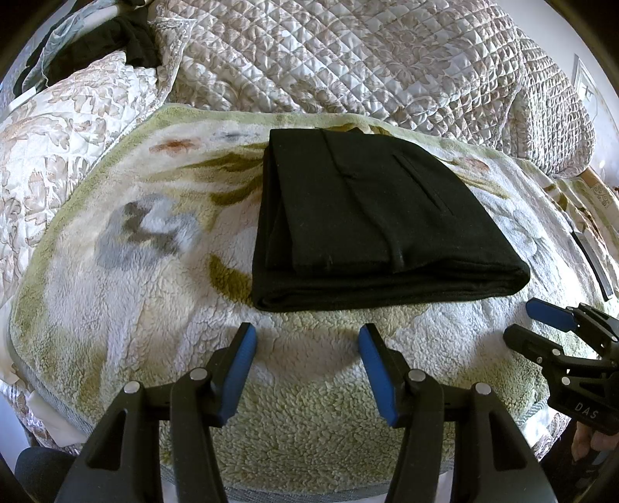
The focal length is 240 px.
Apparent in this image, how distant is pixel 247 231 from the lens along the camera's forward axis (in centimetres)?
17.2

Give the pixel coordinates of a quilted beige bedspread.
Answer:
(348, 58)

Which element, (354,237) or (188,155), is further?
(188,155)

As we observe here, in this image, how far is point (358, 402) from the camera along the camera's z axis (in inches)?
3.90

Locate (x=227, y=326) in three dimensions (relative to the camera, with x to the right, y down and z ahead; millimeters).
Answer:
(-42, 33, 120)

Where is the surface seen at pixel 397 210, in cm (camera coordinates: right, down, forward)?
(6.0, -3.5, 14.3)

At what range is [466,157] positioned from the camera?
1.098ft

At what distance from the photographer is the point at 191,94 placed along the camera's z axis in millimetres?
339

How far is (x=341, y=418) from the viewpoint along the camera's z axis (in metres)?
0.094

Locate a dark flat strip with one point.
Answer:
(592, 259)

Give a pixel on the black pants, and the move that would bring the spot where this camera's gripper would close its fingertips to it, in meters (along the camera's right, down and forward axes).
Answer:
[371,221], offset (0.039, -0.060, 0.002)

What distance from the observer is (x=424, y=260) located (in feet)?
0.383

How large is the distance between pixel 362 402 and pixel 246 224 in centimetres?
14.5

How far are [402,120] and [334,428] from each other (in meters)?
0.527

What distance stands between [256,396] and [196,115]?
1.417 ft

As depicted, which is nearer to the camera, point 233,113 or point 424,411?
point 424,411

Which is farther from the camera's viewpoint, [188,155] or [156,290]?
[188,155]

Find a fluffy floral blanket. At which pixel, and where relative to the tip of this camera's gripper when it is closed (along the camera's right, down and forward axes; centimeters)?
(155,271), offset (-9.6, -3.1, 0.0)

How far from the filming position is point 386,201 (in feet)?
0.487

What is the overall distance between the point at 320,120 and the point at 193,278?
0.346 m

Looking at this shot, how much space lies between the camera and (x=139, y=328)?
10.7 centimetres
